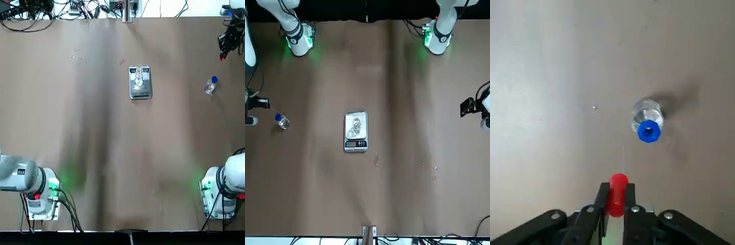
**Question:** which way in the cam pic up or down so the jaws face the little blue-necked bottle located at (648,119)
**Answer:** up

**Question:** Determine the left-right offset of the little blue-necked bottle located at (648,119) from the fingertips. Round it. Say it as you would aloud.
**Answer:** four centimetres to the right

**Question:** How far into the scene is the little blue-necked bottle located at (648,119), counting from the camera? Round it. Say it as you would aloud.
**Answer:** thirty-three centimetres

